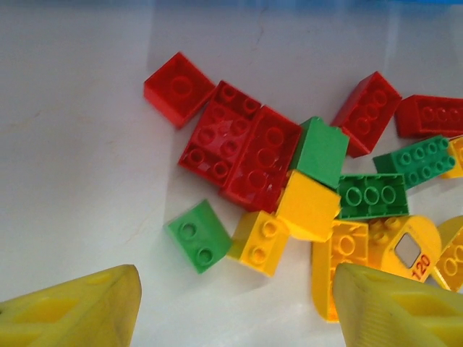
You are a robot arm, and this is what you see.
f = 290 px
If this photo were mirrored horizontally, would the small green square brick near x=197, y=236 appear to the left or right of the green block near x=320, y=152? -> right
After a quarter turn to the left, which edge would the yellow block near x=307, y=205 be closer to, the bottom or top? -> top
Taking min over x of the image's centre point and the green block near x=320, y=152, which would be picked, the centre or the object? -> the centre
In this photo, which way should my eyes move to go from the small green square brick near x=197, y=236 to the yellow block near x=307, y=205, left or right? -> right
